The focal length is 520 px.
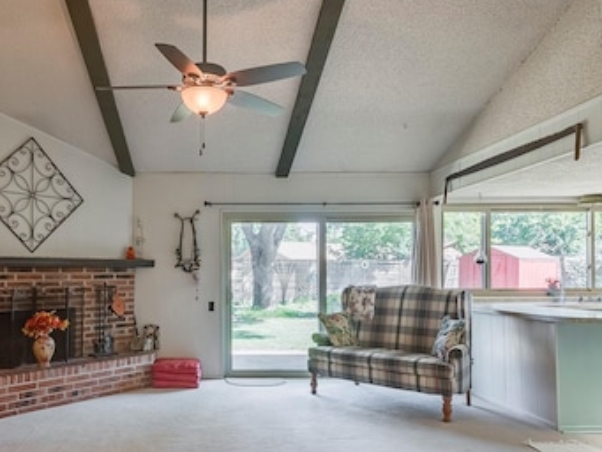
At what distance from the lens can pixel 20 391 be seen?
3.97 meters

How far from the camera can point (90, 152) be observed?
16.9ft

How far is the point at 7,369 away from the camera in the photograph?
13.2 ft

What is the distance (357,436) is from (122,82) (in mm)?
3438

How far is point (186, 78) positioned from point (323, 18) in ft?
4.84

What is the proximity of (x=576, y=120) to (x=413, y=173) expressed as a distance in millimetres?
2151

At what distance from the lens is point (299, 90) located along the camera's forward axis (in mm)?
4689

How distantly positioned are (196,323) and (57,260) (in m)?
1.73

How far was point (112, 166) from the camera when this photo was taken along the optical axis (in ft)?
17.8

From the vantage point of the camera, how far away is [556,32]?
14.1 feet

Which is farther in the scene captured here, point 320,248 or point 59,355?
point 320,248

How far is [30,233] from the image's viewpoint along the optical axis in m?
4.54

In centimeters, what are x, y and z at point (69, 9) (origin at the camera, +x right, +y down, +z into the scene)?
(-163, -152, 354)

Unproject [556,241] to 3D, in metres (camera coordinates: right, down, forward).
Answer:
(2.77, 0.20, 6.40)

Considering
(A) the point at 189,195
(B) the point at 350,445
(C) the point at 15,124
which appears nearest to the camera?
(B) the point at 350,445

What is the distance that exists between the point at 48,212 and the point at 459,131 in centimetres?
414

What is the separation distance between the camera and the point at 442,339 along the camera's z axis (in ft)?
15.2

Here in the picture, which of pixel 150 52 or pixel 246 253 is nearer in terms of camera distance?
pixel 150 52

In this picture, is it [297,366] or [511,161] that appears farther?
[297,366]

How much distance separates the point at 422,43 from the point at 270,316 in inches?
123

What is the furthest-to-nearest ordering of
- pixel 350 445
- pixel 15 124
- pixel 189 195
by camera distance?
pixel 189 195 → pixel 15 124 → pixel 350 445

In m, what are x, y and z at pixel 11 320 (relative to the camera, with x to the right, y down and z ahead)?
(-2.60, 0.85, 4.24)

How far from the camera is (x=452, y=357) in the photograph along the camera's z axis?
442 centimetres
